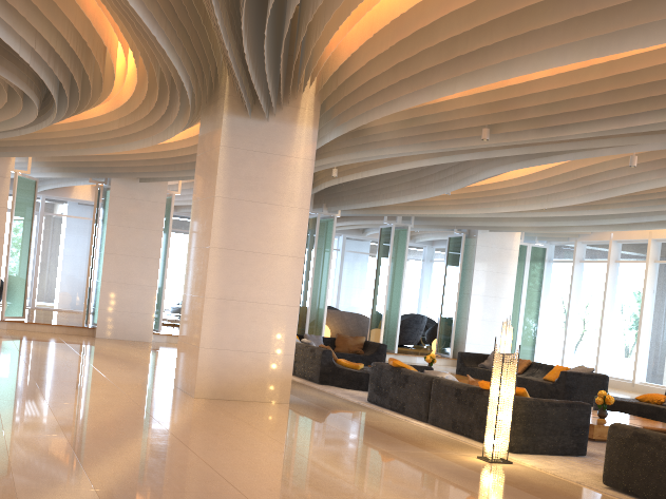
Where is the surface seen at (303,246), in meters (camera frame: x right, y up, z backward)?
(-0.38, 0.04, -11.97)

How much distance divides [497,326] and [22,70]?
1572 cm

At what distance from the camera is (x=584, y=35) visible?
7.38 metres

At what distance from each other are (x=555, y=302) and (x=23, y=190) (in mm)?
13696

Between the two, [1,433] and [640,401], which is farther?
[640,401]

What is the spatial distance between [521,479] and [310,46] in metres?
4.75

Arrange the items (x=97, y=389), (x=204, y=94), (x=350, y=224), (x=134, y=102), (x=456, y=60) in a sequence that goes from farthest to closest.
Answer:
(x=350, y=224) > (x=134, y=102) > (x=204, y=94) > (x=97, y=389) > (x=456, y=60)

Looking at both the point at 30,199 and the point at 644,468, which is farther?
the point at 30,199

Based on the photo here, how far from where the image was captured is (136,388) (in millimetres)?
11733

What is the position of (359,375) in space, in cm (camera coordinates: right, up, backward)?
(41, -195, -1446)

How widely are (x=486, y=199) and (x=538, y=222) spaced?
2595 mm

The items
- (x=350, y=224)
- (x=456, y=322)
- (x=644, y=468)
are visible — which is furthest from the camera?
(x=350, y=224)

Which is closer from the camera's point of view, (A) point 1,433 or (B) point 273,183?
(A) point 1,433

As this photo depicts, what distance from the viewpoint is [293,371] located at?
1586 centimetres

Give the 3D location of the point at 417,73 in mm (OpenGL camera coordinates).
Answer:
(850, 1773, -9661)

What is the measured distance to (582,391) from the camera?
1595 cm

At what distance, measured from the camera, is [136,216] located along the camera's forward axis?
2072 cm

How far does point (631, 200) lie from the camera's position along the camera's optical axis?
1684cm

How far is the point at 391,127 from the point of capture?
12902mm

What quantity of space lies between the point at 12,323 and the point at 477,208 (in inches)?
403

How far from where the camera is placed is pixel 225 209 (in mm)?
11601

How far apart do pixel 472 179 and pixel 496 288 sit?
913 cm

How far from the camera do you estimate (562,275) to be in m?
24.8
